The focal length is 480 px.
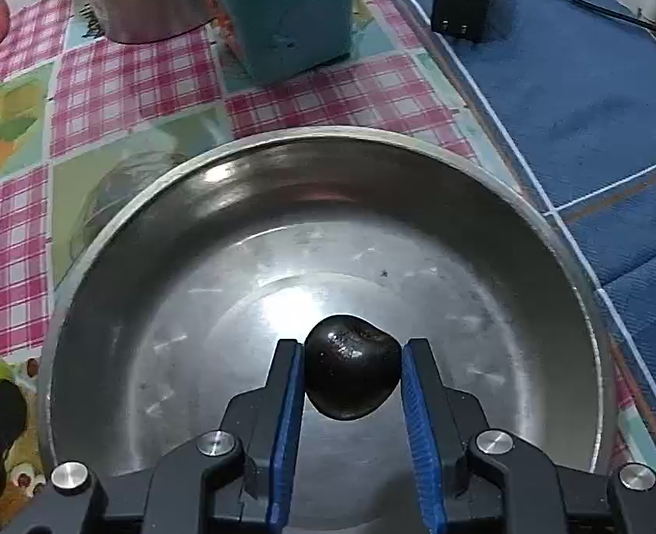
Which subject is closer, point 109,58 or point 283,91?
point 283,91

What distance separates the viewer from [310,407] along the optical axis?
197mm

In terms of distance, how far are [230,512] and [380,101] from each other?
0.803ft

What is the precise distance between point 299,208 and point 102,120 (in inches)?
6.14

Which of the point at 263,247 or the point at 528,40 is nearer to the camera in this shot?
the point at 263,247

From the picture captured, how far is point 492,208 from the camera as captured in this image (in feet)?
0.654

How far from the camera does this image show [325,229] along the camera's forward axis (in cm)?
23.0

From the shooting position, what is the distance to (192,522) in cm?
6.1

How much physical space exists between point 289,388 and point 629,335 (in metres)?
0.181

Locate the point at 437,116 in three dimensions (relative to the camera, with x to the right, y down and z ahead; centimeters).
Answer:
(6.3, -8.5, 25.9)

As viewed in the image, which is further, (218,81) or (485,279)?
(218,81)

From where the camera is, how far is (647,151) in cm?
24.2

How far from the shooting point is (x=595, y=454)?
0.482 ft

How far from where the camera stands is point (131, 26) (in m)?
0.301

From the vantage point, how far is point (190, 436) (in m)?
0.195

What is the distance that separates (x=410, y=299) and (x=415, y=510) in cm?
9.4

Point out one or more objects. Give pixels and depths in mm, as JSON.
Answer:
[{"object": "dark plum", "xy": [352, 378], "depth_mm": 120}]

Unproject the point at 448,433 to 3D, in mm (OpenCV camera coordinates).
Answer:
(22, 31, 82)
